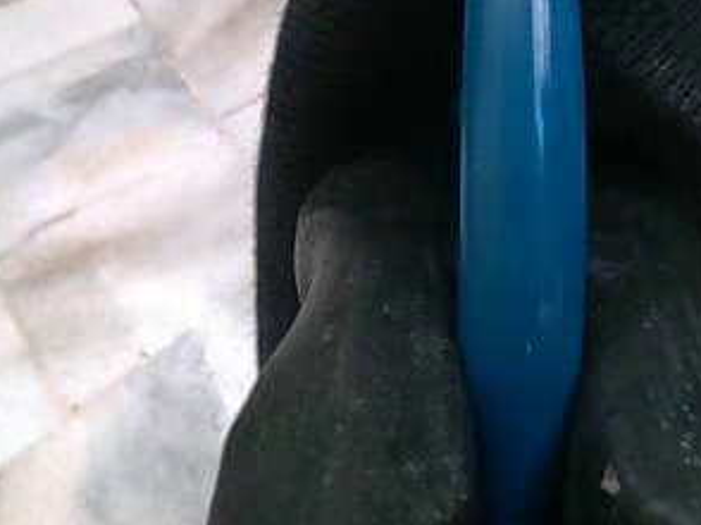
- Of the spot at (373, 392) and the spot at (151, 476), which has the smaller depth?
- The spot at (373, 392).
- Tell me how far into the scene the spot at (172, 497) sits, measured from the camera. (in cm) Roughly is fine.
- ~87 cm.
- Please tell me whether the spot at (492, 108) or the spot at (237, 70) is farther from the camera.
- The spot at (237, 70).
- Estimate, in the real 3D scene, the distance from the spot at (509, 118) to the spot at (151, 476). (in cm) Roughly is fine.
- ~86 cm.
